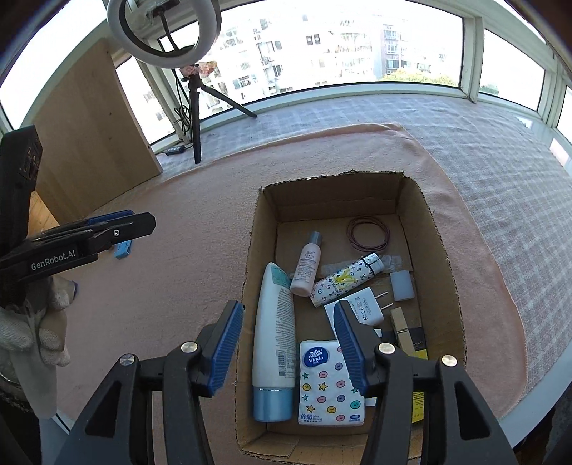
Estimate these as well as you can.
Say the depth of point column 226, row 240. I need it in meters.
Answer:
0.288 m
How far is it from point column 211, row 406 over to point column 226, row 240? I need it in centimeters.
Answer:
20.9 cm
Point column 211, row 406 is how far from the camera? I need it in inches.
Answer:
7.1 in
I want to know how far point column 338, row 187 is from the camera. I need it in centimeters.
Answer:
22.8 cm
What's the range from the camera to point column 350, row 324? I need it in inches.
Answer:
3.6 in
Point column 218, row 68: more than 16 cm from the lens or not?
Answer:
yes
